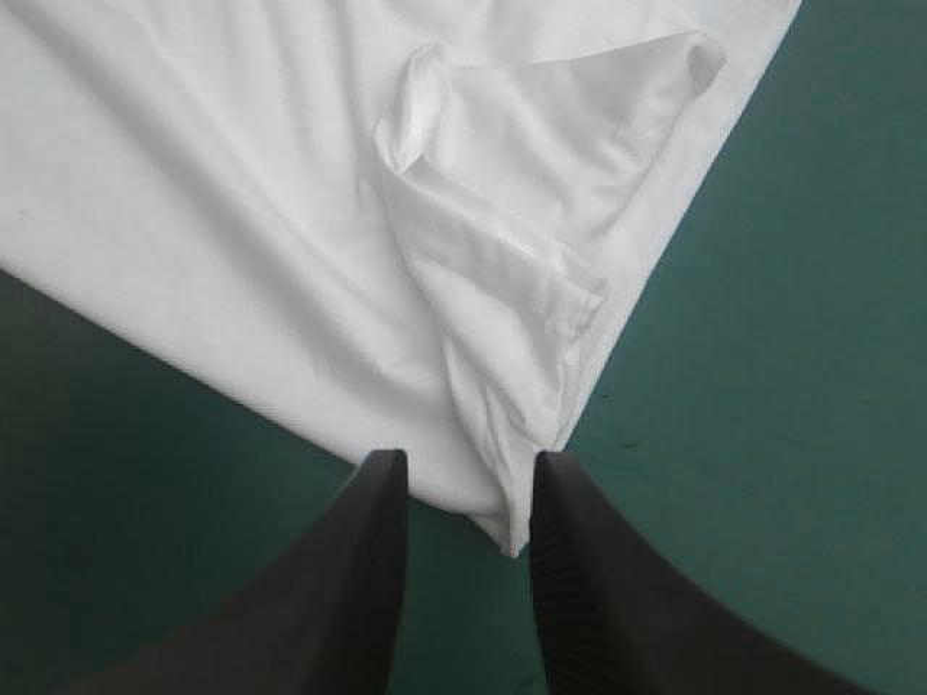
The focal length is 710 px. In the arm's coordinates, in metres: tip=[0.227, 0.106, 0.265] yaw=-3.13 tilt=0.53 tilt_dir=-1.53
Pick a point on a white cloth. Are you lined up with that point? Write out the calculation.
White cloth: pixel (387, 217)
Going straight down, the gripper lands at: (468, 461)
Offset right in the image ≈ -0.038 m
Offset up in the image ≈ 0.103 m
Image right, in the arm's axes = (cos(yaw), sin(yaw)) = (cos(-3.13), sin(-3.13)) = (-1.000, -0.012)
Image up, in the arm's axes = (-sin(yaw), cos(yaw)) = (0.012, -1.000)
Move = offset right × image right + offset up × image up = -0.038 × (-1.000, -0.012) + 0.103 × (0.012, -1.000) = (0.039, -0.103) m
Goal = tip + move = (0.227, 0.106) + (0.039, -0.103) = (0.266, 0.003) m
Distance to move = √(0.039² + (-0.103)²) = 0.110 m
Lined up (within 0.02 m)? 0.110 ≥ 0.02, so no
